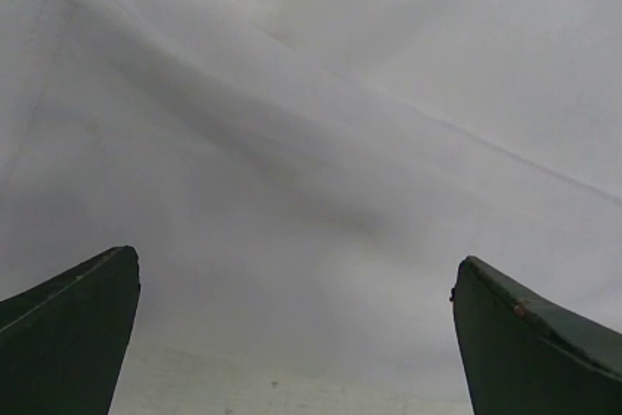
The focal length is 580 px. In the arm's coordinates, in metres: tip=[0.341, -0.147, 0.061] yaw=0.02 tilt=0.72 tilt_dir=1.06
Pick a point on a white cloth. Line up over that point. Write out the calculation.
White cloth: pixel (311, 70)
Going straight down, the gripper lands at: (241, 214)
Gap right in the picture: about 0.024 m
Gap up in the picture: about 0.046 m
Picture right, in the arm's axes = (cos(yaw), sin(yaw)) = (cos(0.02), sin(0.02)) = (1.000, 0.020)
Picture up, in the arm's axes = (-sin(yaw), cos(yaw)) = (-0.020, 1.000)
Move = gap right * picture right + gap up * picture up = 0.024 * (1.000, 0.020) + 0.046 * (-0.020, 1.000) = (0.023, 0.046) m
Goal = tip + move = (0.341, -0.147) + (0.023, 0.046) = (0.364, -0.101) m
Length of the move = sqrt(0.023^2 + 0.046^2) = 0.051 m
Lined up to begin with (within 0.02 m)? 0.051 >= 0.02, so no
